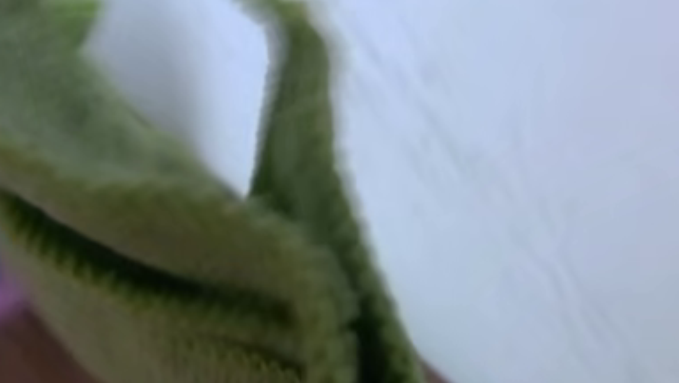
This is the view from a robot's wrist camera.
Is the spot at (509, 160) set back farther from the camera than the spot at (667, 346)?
No
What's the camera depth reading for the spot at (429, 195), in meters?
I'd estimate 0.404 meters.
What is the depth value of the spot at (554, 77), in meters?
Close to 0.333 meters.
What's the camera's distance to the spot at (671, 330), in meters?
Depth: 0.440 meters.
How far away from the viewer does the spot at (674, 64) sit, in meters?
Roughly 0.315 meters.
